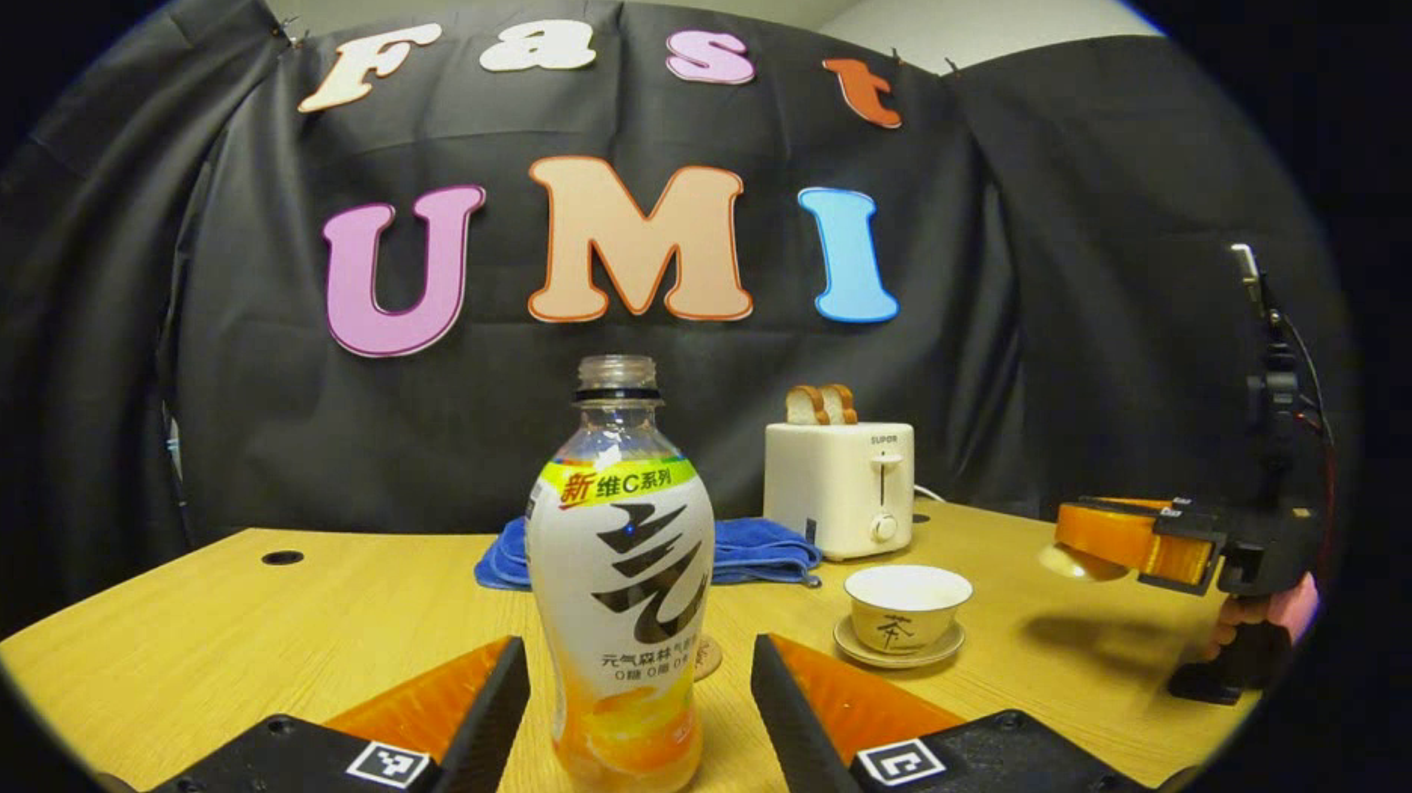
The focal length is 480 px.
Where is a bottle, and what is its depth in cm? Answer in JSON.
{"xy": [617, 507], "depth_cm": 13.2}
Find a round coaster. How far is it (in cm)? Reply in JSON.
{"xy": [853, 646], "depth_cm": 29.2}
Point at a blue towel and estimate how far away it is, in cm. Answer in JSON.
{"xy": [765, 552], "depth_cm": 50.7}
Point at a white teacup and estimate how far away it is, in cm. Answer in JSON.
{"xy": [905, 597], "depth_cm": 29.6}
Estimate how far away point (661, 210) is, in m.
0.773
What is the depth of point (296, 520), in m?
0.691
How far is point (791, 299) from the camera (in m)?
0.843
